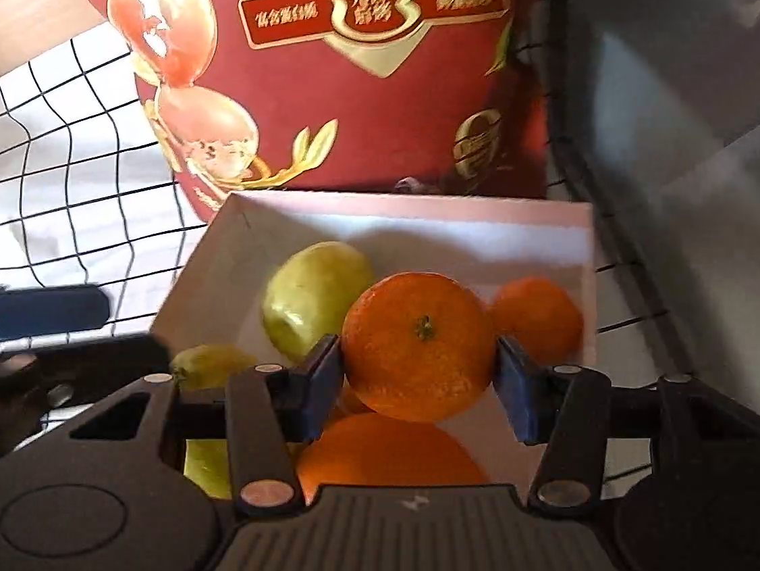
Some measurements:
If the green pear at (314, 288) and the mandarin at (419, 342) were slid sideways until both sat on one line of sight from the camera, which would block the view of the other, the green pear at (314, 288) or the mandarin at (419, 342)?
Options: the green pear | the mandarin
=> the mandarin
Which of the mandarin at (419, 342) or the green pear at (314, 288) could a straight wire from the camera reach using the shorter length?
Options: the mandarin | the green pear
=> the mandarin
